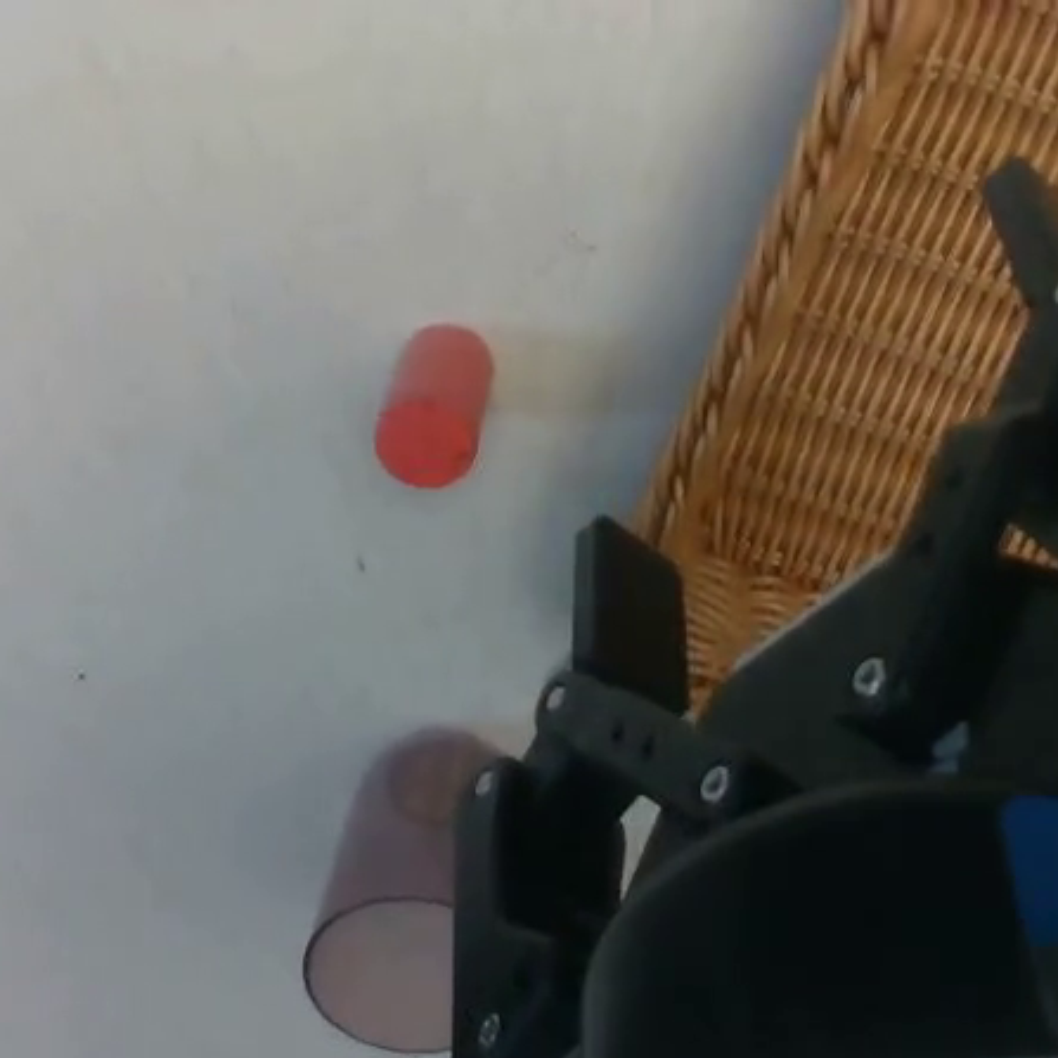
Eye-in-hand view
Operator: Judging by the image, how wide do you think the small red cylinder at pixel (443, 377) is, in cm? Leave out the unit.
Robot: 3
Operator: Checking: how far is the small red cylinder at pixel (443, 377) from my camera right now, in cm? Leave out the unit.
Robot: 41
